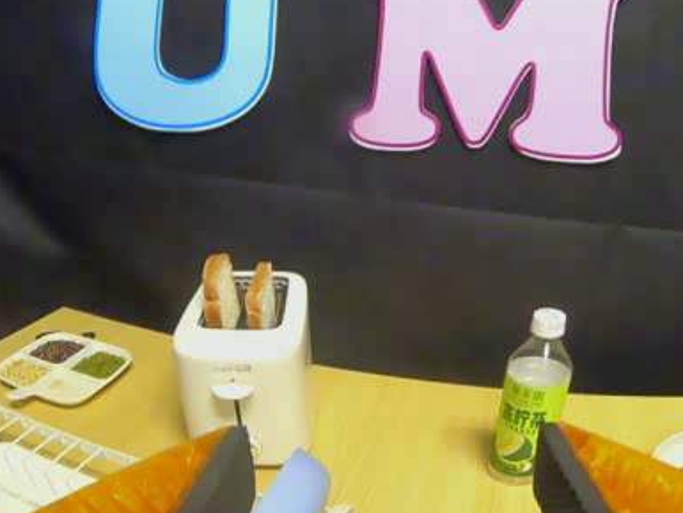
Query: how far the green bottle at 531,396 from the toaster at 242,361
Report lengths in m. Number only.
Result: 0.25
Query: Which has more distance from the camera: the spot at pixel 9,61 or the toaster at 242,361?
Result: spot at pixel 9,61
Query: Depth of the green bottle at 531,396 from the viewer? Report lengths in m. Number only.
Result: 0.47
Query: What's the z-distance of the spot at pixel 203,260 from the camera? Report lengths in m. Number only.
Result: 0.79
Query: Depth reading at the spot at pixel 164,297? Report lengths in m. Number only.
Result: 0.82
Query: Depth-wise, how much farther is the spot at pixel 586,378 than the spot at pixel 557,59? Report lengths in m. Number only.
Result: 0.14
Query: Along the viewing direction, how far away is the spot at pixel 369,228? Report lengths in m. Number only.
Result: 0.73
